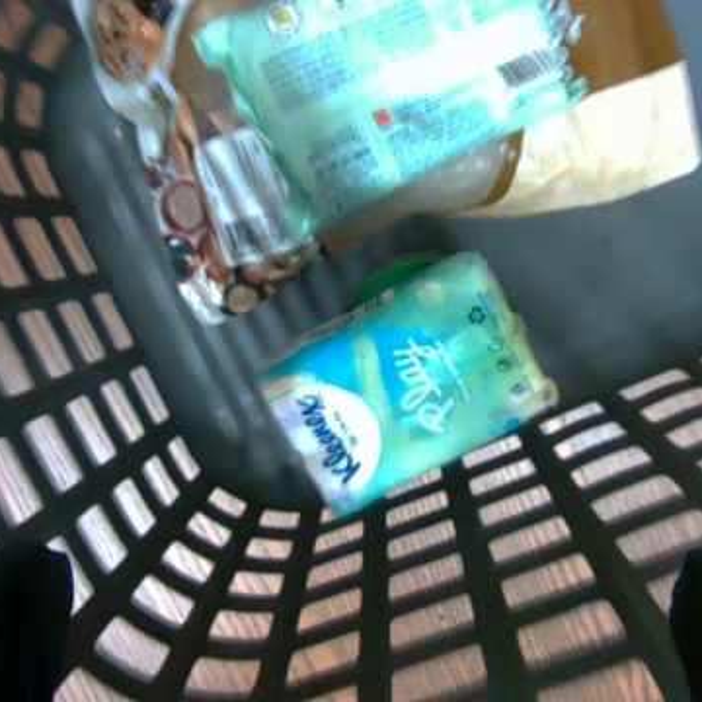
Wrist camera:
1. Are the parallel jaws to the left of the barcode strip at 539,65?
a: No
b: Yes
b: Yes
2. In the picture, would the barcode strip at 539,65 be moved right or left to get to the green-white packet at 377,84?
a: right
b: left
b: left
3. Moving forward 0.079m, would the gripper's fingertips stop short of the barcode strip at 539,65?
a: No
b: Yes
b: Yes
